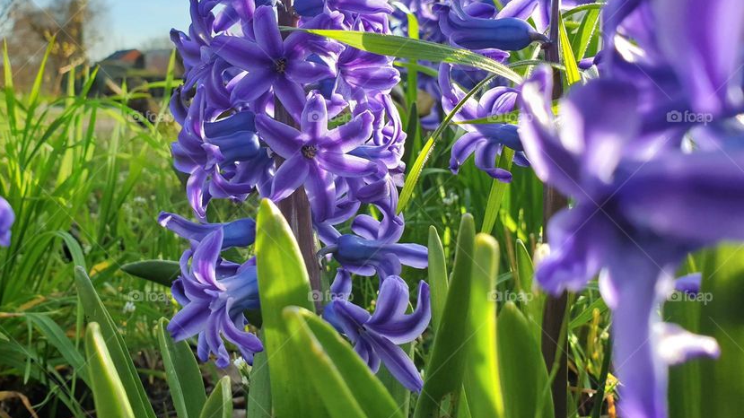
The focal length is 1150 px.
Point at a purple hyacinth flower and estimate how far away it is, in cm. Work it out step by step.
Position in the image: (215, 301)
Endpoints: (206, 237), (224, 366)
Apparent size = √((224 − 206)² + (366 − 237)²) = 130 px
Physical size ≈ 3.8 cm
Distance = focal length × physical size ÷ apparent size = 1150 × 3.8 ÷ 130 = 33.6 cm
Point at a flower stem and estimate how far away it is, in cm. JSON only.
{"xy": [552, 207], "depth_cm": 31.4}
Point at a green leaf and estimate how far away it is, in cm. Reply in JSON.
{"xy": [446, 360], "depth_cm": 28.7}
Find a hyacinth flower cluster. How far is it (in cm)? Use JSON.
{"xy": [288, 131], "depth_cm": 34.5}
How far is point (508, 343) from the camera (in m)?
0.275
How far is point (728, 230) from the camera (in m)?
0.195
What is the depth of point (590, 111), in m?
0.199
